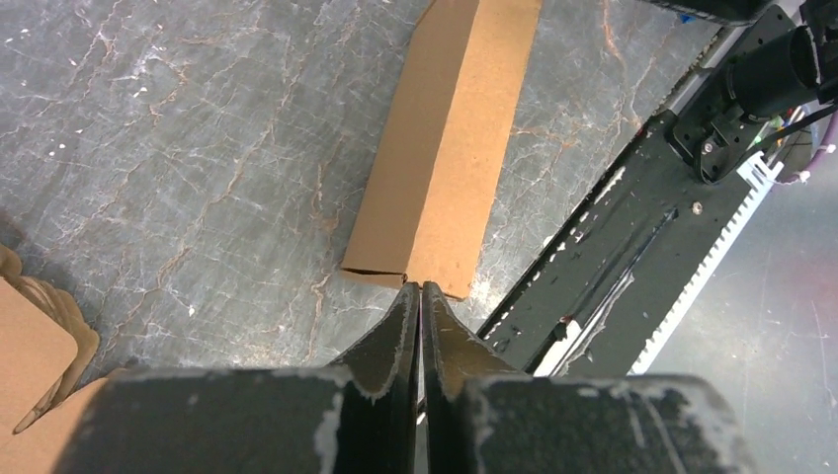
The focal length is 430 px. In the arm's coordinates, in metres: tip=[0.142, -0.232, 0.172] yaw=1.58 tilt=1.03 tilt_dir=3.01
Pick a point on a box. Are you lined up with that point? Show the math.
Box: pixel (39, 348)
Going straight down, the gripper lands at: (372, 293)
Gap right in the picture: about -0.184 m
Gap up in the picture: about -0.028 m
Picture right, in the arm's axes = (cos(yaw), sin(yaw)) = (cos(1.58), sin(1.58)) = (-0.009, 1.000)
Picture up, in the arm's axes = (-sin(yaw), cos(yaw)) = (-1.000, -0.009)
Move = gap right * picture right + gap up * picture up = -0.184 * (-0.009, 1.000) + (-0.028) * (-1.000, -0.009) = (0.030, -0.184) m
New position = tip + move = (0.142, -0.232) + (0.030, -0.184) = (0.172, -0.416) m
Distance to move = sqrt(0.030^2 + (-0.184)^2) = 0.186 m
Lined up (within 0.02 m)? 0.186 >= 0.02, so no
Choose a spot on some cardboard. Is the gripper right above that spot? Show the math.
Cardboard: pixel (429, 197)
Going straight down, the gripper lands at: (372, 293)
Gap right in the picture: about 0.010 m
Gap up in the picture: about 0.040 m
Picture right, in the arm's axes = (cos(yaw), sin(yaw)) = (cos(1.58), sin(1.58)) = (-0.009, 1.000)
Picture up, in the arm's axes = (-sin(yaw), cos(yaw)) = (-1.000, -0.009)
Move = gap right * picture right + gap up * picture up = 0.010 * (-0.009, 1.000) + 0.040 * (-1.000, -0.009) = (-0.040, 0.010) m
New position = tip + move = (0.142, -0.232) + (-0.040, 0.010) = (0.102, -0.222) m
Distance to move = sqrt((-0.040)^2 + 0.010^2) = 0.041 m
Lined up (within 0.02 m)? 0.041 >= 0.02, so no
